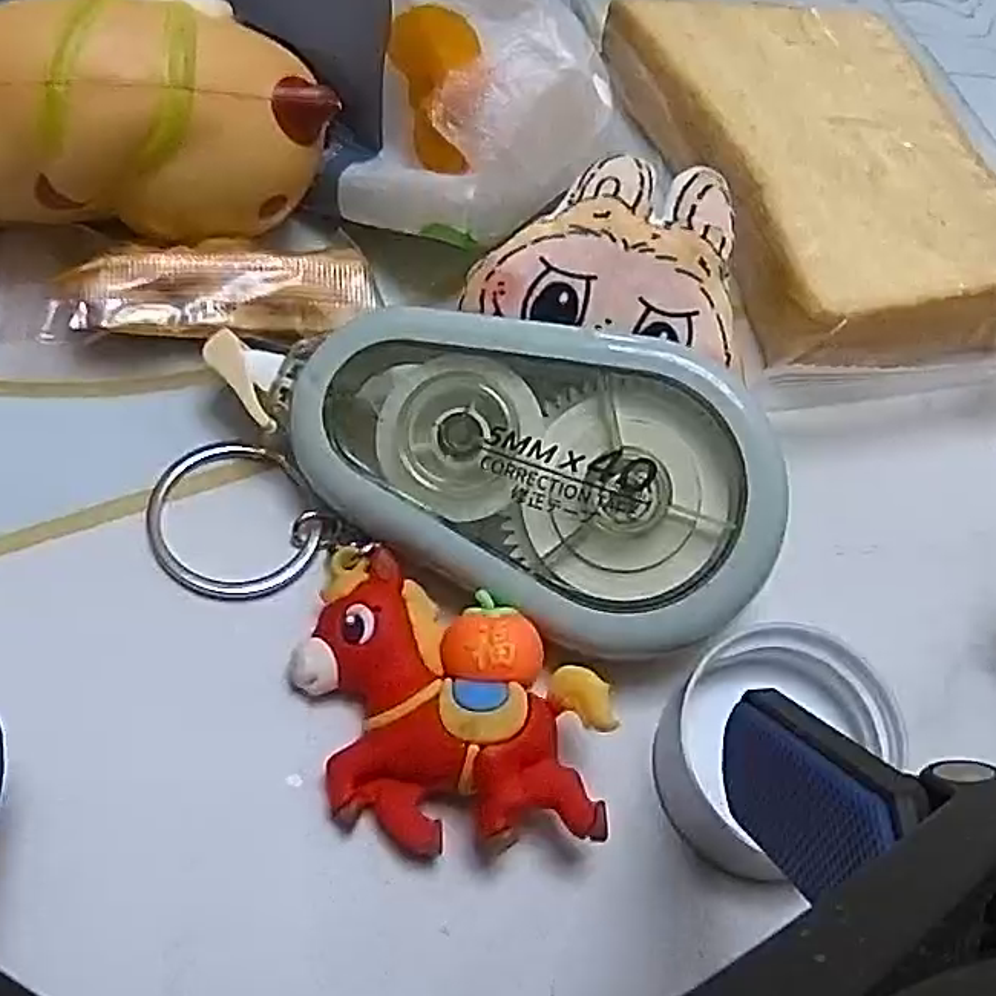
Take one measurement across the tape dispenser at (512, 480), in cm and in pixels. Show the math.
True size ~ 9.0 cm
Edges: (257, 442), (785, 522)
Apparent size = sqrt((785 - 257)**2 + (522 - 442)**2) = 534 px
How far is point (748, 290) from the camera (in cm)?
21.7
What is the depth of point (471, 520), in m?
0.18
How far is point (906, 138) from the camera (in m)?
0.23
